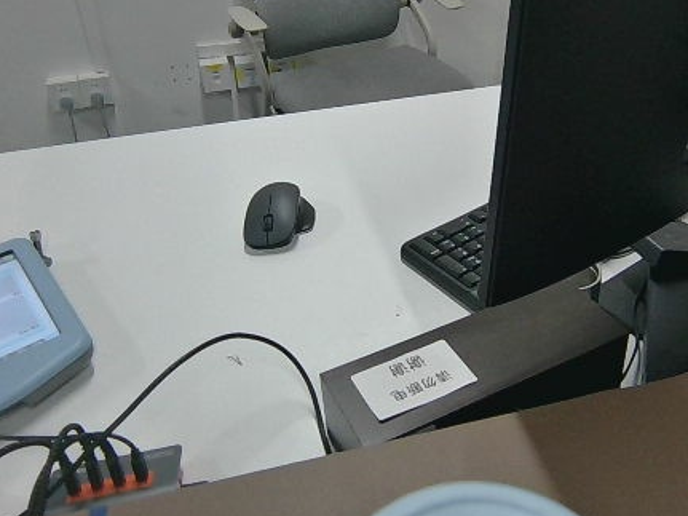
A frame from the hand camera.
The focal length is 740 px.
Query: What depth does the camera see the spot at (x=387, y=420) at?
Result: 0.510m from the camera.
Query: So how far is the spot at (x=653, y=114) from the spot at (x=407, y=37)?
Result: That's roughly 1.901m.
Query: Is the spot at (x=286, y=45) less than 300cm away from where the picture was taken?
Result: yes
